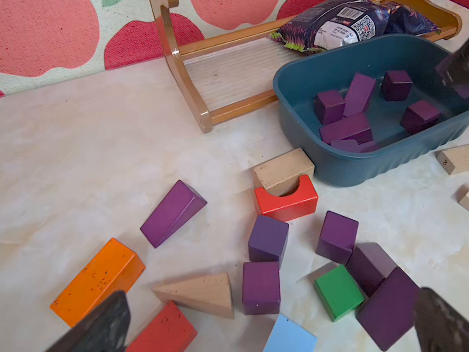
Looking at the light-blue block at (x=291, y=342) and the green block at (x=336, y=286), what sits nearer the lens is the light-blue block.
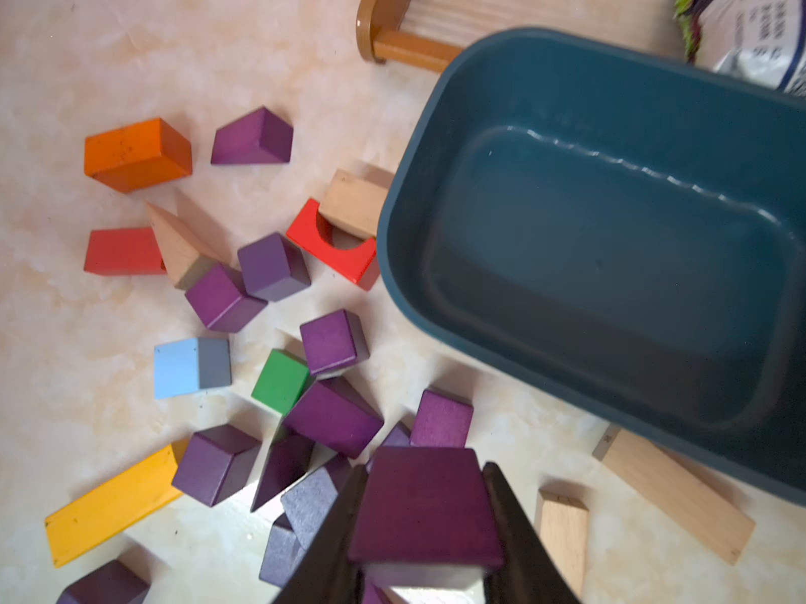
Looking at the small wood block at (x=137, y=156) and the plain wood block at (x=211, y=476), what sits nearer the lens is the plain wood block.
